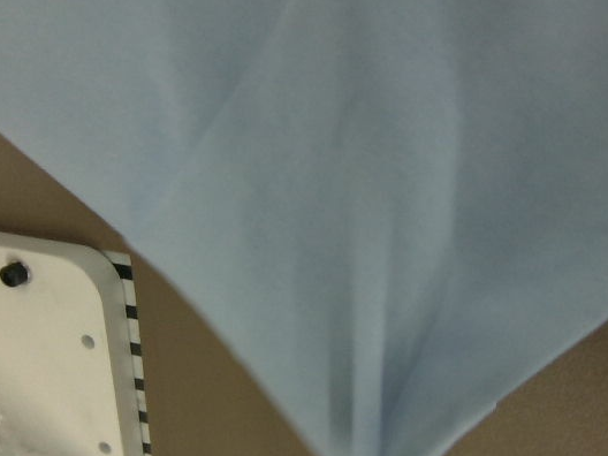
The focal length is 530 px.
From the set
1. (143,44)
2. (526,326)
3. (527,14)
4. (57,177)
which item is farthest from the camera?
(57,177)

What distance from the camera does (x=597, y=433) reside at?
188 millimetres

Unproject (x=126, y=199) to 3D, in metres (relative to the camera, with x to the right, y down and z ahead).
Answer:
(-0.072, -0.011, 0.221)

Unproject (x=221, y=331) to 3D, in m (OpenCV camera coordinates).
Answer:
(-0.035, 0.044, 0.225)

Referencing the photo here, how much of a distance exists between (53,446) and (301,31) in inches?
9.50

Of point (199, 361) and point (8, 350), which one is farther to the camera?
point (8, 350)

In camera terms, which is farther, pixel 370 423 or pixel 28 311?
pixel 28 311

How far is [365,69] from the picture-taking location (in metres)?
0.17

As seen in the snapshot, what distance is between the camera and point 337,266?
19.3cm

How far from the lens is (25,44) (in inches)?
8.36

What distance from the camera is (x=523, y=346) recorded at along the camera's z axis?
178 mm

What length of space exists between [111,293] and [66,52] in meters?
0.10

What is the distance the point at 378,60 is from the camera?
6.67 inches

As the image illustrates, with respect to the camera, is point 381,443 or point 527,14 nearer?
point 527,14

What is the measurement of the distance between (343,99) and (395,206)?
1.56 inches

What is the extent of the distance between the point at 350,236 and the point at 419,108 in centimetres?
4.9

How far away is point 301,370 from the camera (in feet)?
0.70

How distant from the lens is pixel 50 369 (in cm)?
25.9

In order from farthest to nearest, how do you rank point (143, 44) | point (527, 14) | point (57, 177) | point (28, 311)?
1. point (28, 311)
2. point (57, 177)
3. point (143, 44)
4. point (527, 14)

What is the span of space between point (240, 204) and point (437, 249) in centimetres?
7.5

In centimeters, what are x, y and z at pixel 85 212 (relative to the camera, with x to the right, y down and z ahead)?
(-9.2, -0.6, 23.0)

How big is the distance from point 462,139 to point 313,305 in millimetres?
82

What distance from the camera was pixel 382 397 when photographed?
0.19 m
